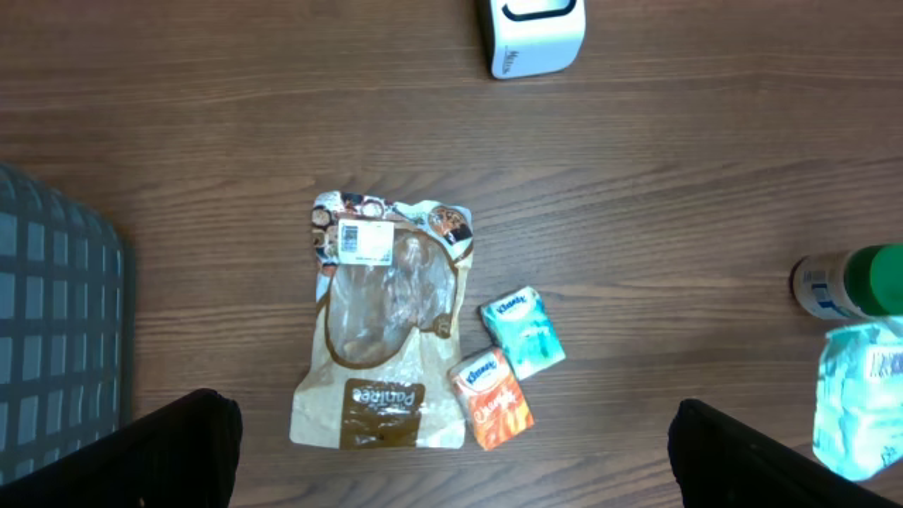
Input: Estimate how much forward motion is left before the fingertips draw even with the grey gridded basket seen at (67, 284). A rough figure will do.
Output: 8 inches
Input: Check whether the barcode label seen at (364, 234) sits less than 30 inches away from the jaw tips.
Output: yes
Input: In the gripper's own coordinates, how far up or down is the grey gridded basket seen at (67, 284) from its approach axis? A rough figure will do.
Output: down by 3 inches
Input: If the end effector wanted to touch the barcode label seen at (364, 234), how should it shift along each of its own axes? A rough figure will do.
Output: left by 3 inches, down by 4 inches, forward by 12 inches
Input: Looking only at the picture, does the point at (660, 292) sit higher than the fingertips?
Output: yes
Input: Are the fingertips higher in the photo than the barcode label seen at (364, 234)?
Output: no
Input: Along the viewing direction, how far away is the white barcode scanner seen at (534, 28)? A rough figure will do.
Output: 17 inches
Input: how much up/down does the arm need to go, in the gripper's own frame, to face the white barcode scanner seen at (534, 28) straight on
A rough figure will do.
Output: up by 3 inches
